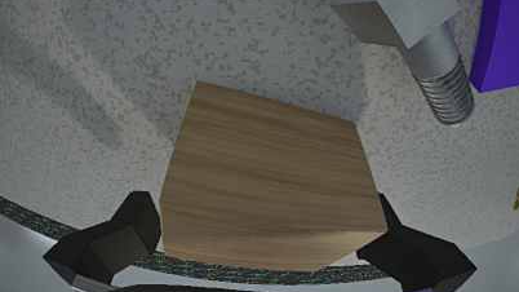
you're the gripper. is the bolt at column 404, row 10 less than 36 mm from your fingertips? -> No
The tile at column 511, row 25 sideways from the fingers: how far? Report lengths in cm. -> I'd say 8.5 cm right.
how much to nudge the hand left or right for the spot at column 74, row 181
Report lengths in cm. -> 11.4 cm left, more or less.
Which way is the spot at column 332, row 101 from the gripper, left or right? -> I'd say right.
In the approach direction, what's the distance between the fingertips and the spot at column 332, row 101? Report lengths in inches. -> 0.4 in from the fingertips.
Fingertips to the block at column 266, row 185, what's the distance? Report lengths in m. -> My estimate: 0.047 m.
